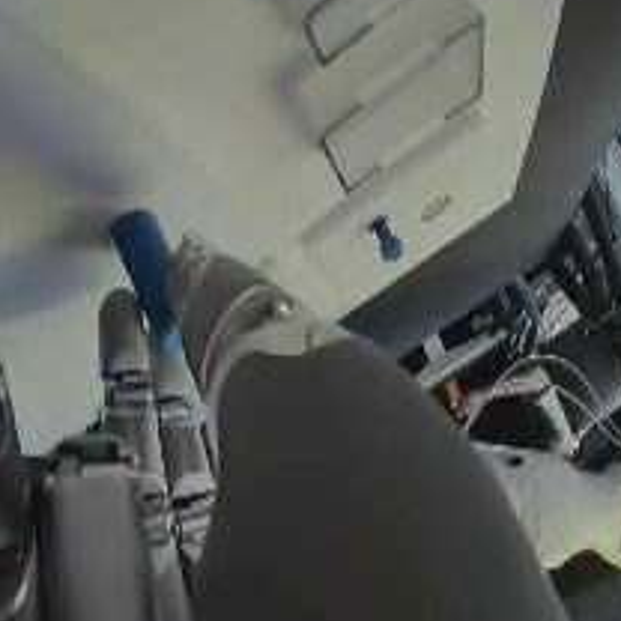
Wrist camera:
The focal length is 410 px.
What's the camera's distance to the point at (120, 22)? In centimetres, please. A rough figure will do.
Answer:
around 9 cm
